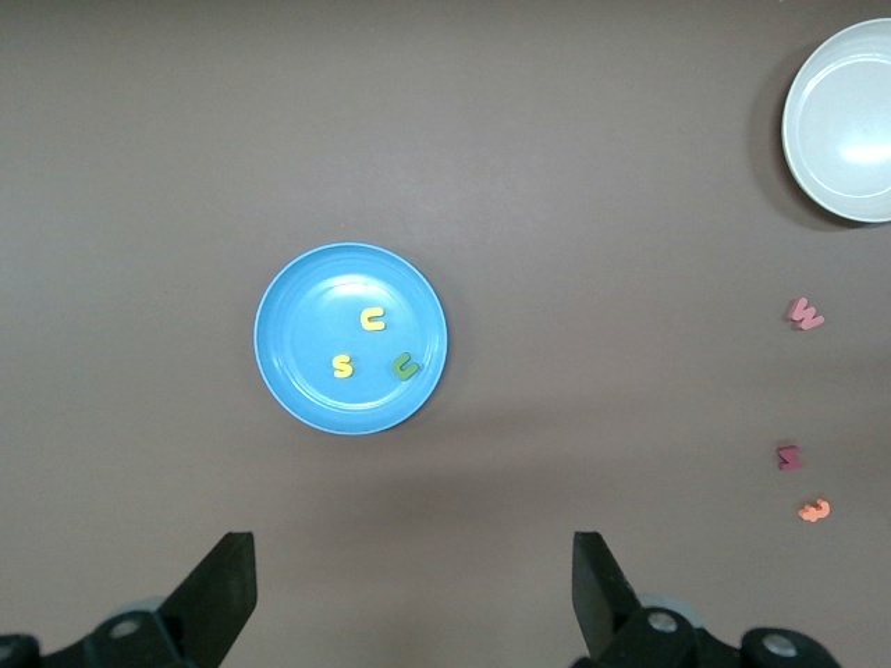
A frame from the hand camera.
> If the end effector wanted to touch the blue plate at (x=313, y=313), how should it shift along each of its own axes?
0.133 m left / 0.054 m up / 0.409 m forward.
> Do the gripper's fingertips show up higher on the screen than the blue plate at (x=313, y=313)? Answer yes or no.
No.
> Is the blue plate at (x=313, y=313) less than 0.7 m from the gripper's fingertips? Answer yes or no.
Yes.
